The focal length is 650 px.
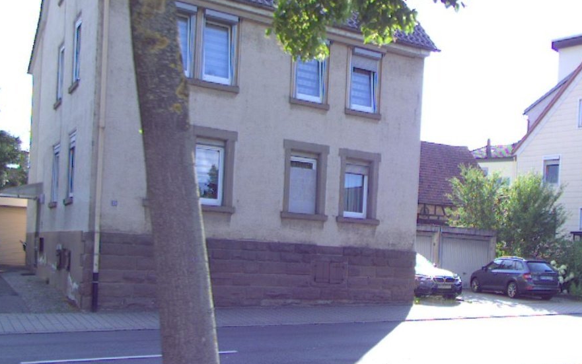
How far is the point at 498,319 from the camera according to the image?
15189mm

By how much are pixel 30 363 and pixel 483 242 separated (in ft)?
77.7

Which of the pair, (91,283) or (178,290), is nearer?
(178,290)

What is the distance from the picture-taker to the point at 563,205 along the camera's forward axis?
3376 cm

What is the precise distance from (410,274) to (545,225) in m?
11.6

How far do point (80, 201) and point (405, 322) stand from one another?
774 centimetres

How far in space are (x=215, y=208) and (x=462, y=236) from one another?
604 inches

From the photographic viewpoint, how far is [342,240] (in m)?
17.8

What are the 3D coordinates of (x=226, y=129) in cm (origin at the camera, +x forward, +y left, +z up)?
(1624, 154, 121)

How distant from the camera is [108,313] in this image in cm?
1358

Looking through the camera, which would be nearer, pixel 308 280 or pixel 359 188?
pixel 308 280

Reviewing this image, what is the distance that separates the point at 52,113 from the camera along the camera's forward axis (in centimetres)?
1932

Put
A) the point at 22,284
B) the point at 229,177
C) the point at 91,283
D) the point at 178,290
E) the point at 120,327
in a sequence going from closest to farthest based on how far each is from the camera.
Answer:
1. the point at 178,290
2. the point at 120,327
3. the point at 91,283
4. the point at 229,177
5. the point at 22,284

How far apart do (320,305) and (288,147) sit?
159 inches

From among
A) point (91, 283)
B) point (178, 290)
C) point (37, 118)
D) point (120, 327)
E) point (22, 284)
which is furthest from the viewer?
point (37, 118)

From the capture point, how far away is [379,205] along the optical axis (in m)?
18.4

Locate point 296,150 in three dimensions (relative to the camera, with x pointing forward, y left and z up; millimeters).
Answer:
(17396, -167, 780)

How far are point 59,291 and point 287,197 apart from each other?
6.11 meters

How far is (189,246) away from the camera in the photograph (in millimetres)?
3209

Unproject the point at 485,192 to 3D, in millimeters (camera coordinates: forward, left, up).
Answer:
(29508, -8896, -482)

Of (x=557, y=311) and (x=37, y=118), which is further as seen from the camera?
(x=37, y=118)

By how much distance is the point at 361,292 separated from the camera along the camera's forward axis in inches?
705

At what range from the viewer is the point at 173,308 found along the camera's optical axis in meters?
3.15
